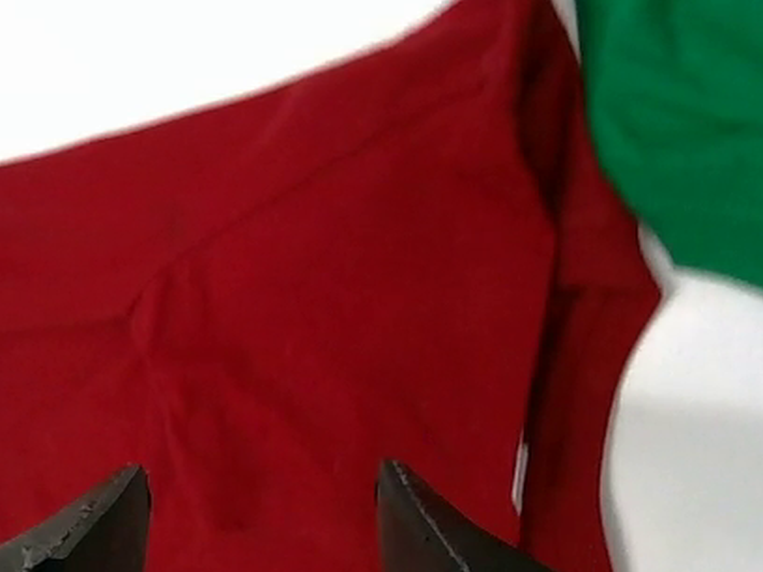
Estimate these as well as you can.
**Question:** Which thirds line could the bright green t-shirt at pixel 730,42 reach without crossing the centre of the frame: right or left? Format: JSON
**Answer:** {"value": "right"}

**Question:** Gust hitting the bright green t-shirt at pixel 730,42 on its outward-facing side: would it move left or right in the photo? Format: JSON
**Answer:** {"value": "left"}

